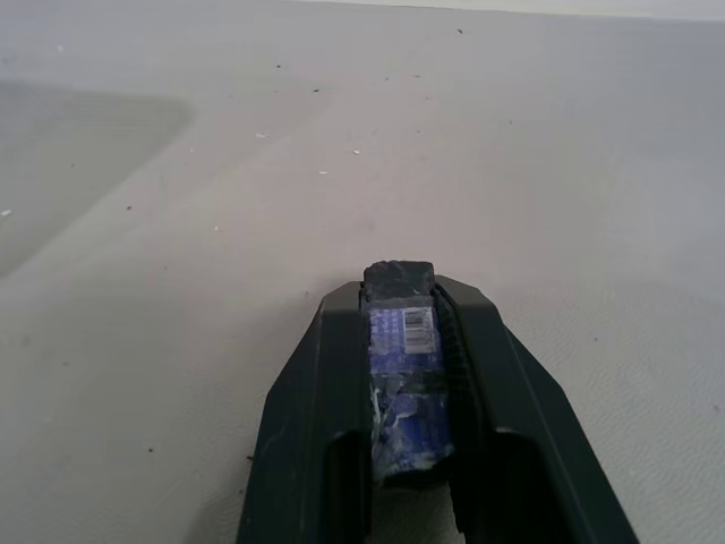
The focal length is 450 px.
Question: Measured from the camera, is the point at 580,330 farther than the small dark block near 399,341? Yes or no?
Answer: Yes.

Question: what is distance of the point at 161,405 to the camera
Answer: 8.9 cm.

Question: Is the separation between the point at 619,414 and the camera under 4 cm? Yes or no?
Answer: No.

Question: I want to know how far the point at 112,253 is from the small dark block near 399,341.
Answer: 8.6 cm.

